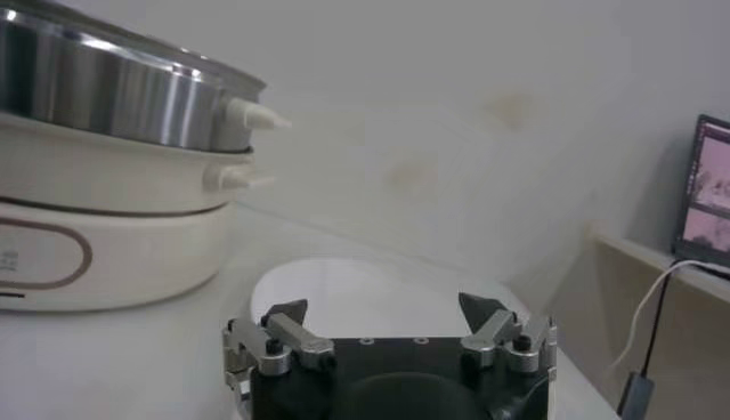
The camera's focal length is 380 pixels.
| the spot at (204, 47) distance from lens | 26.7 inches |
| the spot at (276, 200) distance from lens | 28.3 inches |
| the spot at (265, 194) distance from lens | 28.2 inches |
